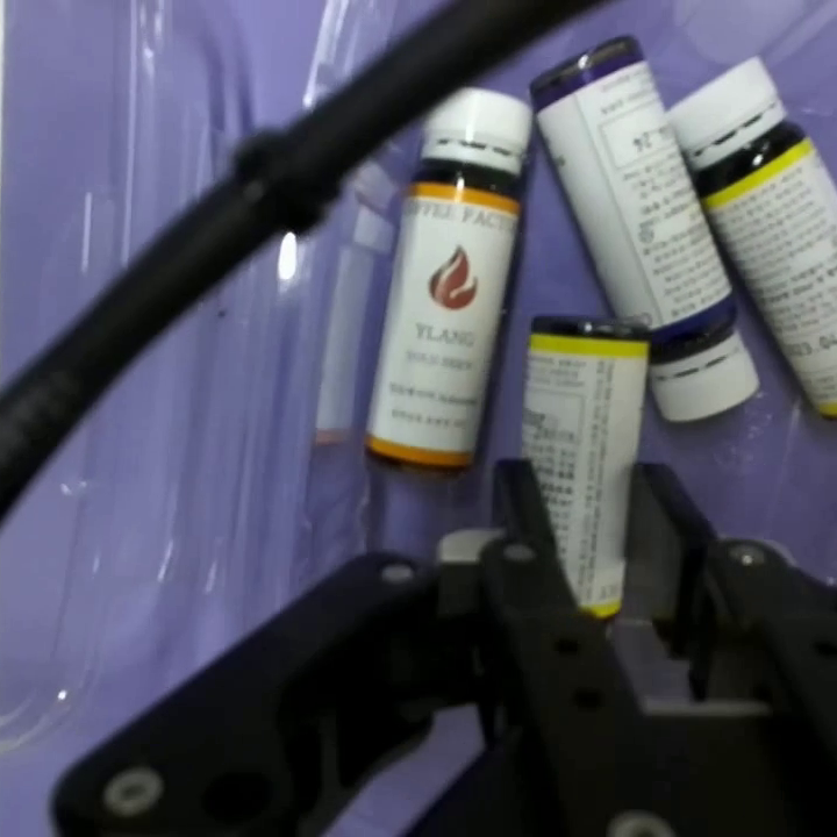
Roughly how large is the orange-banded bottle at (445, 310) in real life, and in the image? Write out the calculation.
Real size ≈ 7.7 cm
Endpoints: (419, 470), (482, 89)
Size in the image = √((482 - 419)² + (470 - 89)²) = 386 px
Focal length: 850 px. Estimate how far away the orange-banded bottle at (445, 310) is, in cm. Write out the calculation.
Depth = focal length · real size / size in the image = 850 · 7.7 / 386 = 17.0 cm
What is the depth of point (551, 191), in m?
0.18
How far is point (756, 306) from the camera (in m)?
0.20
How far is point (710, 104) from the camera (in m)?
0.17
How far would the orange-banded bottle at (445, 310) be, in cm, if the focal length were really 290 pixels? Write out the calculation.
Depth = focal length · real size / size in the image = 290 · 7.7 / 386 = 5.8 cm
